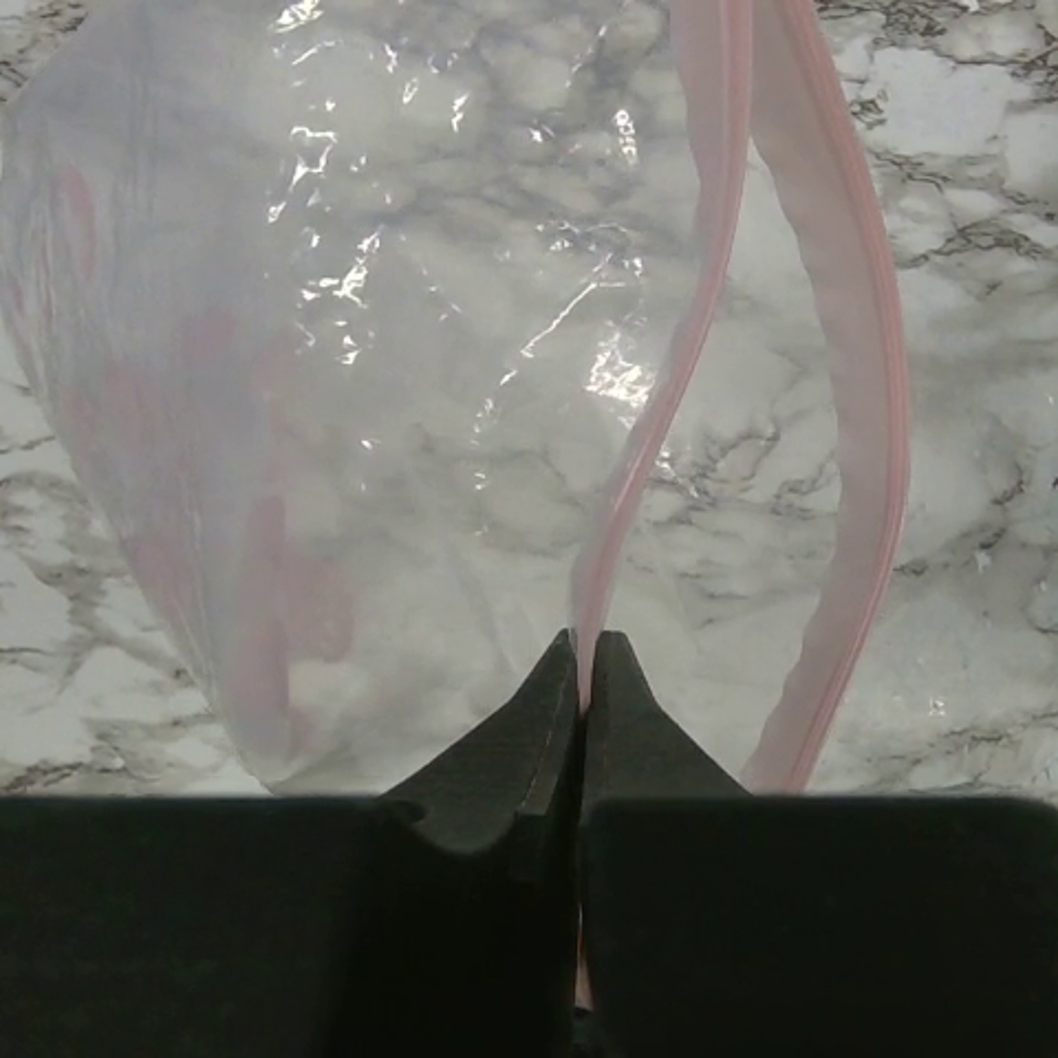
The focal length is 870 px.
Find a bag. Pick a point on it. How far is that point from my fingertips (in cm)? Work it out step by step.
Where the fingertips would meet: pixel (594, 649), depth ≈ 14.9 cm
Bag: pixel (364, 281), depth ≈ 34.5 cm
Ahead = object depth − fingertip depth = 34.5 − 14.9 = 19.6 cm
Right of the fingertips ≈ -10.1 cm
Down from the fingertips ≈ -12.2 cm
Distance = √(ahead² + right² + down²) = √(19.6² + (-10.1)² + (-12.2)²) = 25.2 cm
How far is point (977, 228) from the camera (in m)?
0.348
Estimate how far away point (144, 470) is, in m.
0.352
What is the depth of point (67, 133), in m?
0.339
